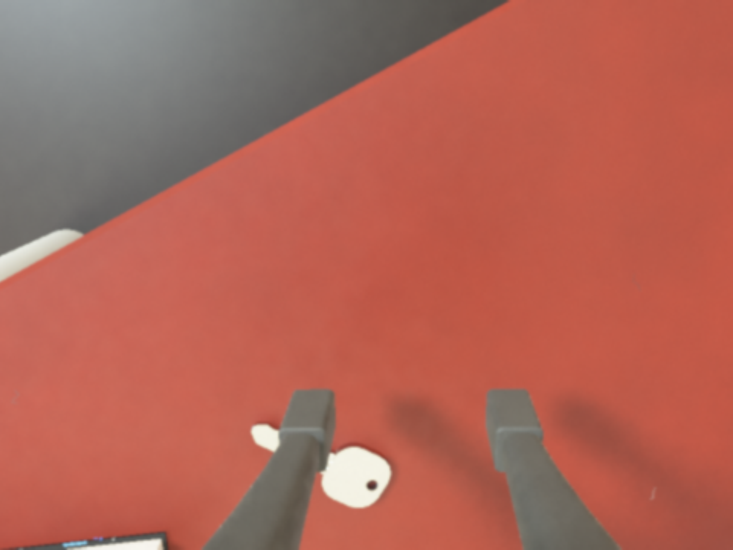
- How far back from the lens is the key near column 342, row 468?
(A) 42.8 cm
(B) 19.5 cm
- B
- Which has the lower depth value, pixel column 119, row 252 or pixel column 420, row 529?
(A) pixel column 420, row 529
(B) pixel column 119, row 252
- B
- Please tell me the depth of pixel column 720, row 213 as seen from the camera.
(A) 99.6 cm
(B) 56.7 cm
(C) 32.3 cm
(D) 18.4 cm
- D
